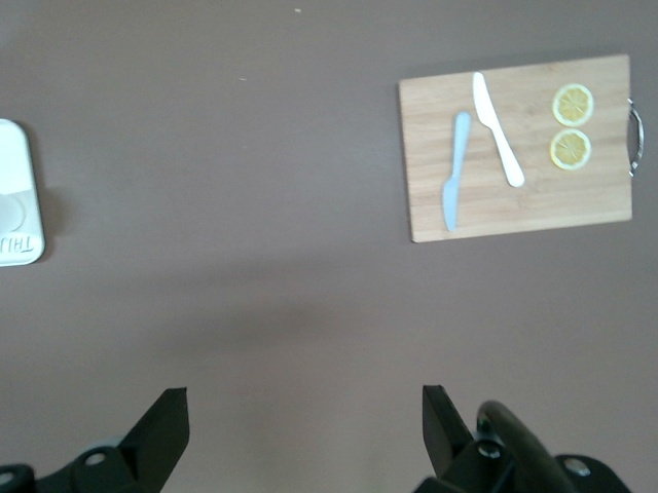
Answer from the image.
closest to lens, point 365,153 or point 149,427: Point 149,427
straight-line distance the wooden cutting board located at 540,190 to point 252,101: 0.451 metres
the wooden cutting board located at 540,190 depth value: 0.592 metres
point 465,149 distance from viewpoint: 0.586 metres
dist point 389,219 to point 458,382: 0.287 metres
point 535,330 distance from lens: 0.625 metres
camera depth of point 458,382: 0.637 metres
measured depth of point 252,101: 0.592 metres
